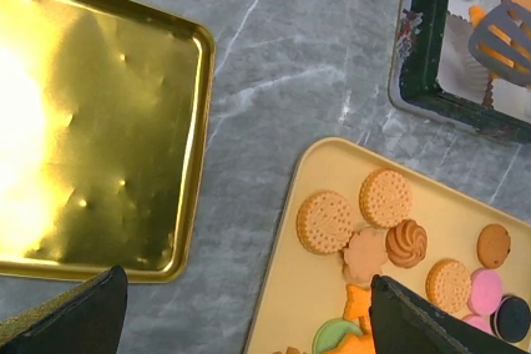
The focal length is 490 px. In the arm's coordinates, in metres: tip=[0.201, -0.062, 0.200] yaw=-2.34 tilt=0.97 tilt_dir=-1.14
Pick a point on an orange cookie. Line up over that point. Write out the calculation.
Orange cookie: at (385, 193)
Going straight down, the gripper lands at: (123, 250)
Offset right in the picture ≈ 0.205 m
Offset up in the picture ≈ 0.045 m
Picture right, in the arm's axes = (cos(yaw), sin(yaw)) = (cos(-2.34), sin(-2.34)) = (-0.696, -0.718)
Picture up, in the arm's axes = (-sin(yaw), cos(yaw)) = (0.718, -0.696)
Move = offset right * picture right + offset up * picture up = 0.205 * (-0.696, -0.718) + 0.045 * (0.718, -0.696) = (-0.110, -0.179) m
Goal = tip + move = (0.201, -0.062) + (-0.110, -0.179) = (0.091, -0.241) m
Distance to move = sqrt((-0.110)^2 + (-0.179)^2) = 0.210 m
Already lined up (within 0.02 m)? 0.210 >= 0.02, so no
